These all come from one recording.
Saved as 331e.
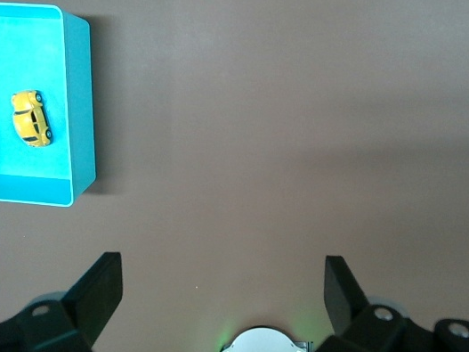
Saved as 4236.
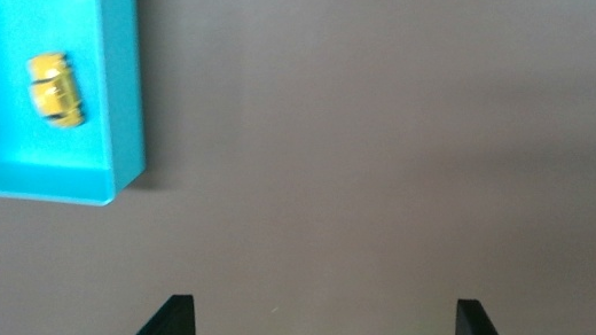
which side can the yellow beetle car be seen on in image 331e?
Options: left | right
left
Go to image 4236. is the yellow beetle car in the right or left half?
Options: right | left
left
